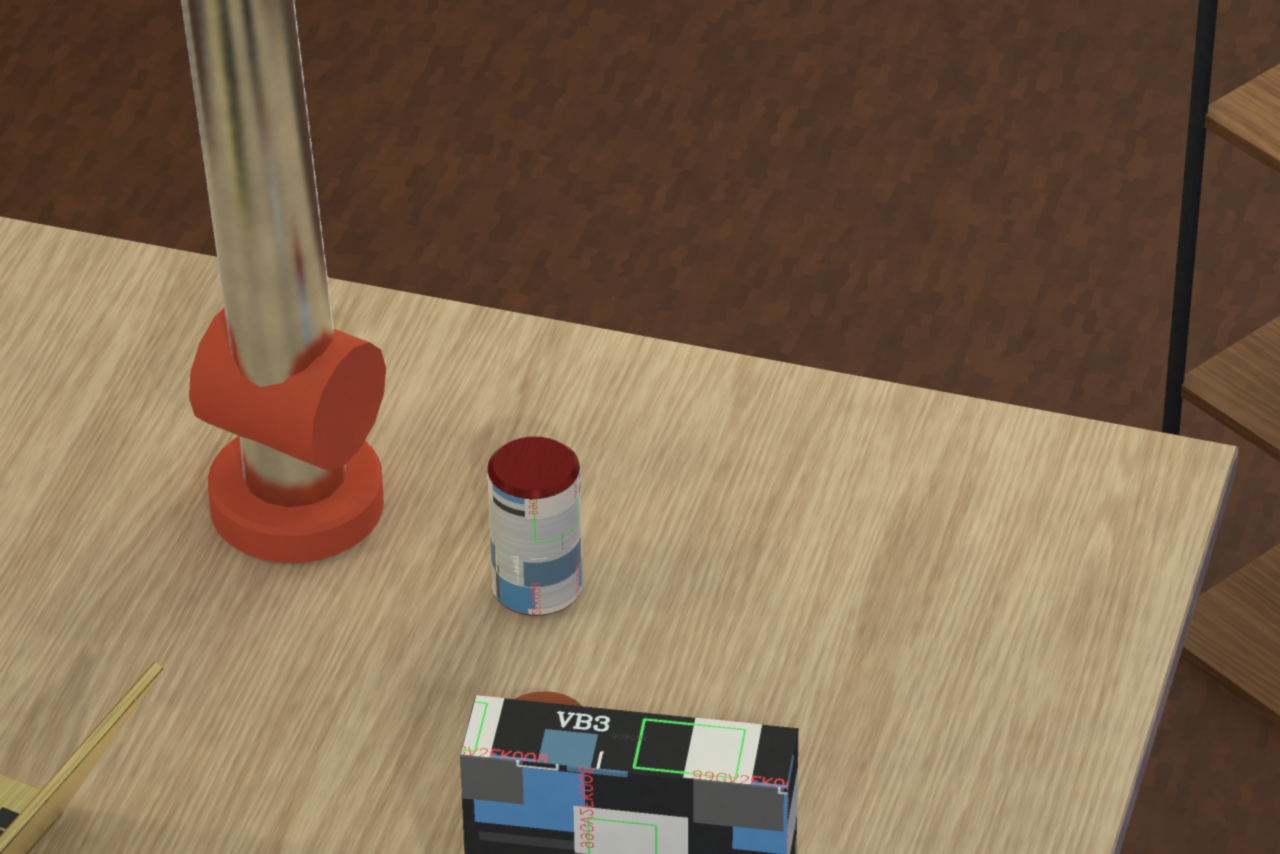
**I'm trying to tell which is farther from the camera, the spot at column 786, row 17 or the can at column 535, row 525.**
the spot at column 786, row 17

**Let me know the depth of the spot at column 488, row 55. [feet]**
roughly 16.6 ft

**Need depth of the spot at column 1227, row 574 from the camera. [feet]**
roughly 14.5 ft

**Report the depth value at the spot at column 332, row 523. [feet]**
roughly 11.2 ft

**Is the spot at column 210, row 367 less than 6 ft out from the lens?**
no

**Along the viewing direction, how far away is the spot at column 204, row 619? [feet]**
roughly 11.1 ft

**What's the camera depth reading for the spot at column 415, row 416? [feet]**
roughly 11.7 ft

